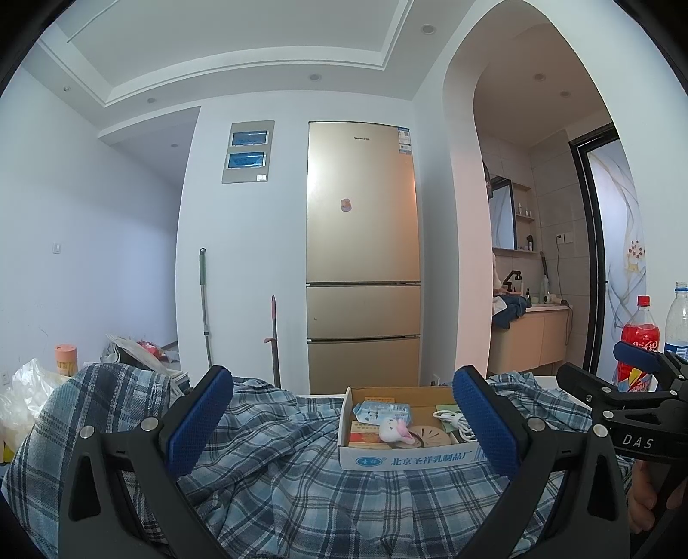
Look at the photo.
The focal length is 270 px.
Depth check: is the spot at column 321, row 86 in front of the rumpled blue plaid shirt at column 300, row 481 from the camera's point of view?
Nope.

Assess if the spot at column 399, row 432 is at a larger distance from the camera than the spot at column 301, row 109.
Nope.

Depth of the spot at column 308, row 516 from the viewer? Measure in m. A rough figure will do.
0.2 meters.

What's the 3D distance the spot at column 201, row 230 to the rumpled blue plaid shirt at column 300, row 481? Measure in m. A rough figure will do.
1.7 meters.

Range to the spot at column 290, row 144? Measure in m. A rough figure will do.
1.6 meters.

Tell me: the spot at column 475, row 344 or the spot at column 201, row 230, which is nearer the camera?
The spot at column 475, row 344.

need distance the spot at column 399, row 432 to the spot at column 290, row 144
Measure in m. A rough figure will do.
1.8 meters.

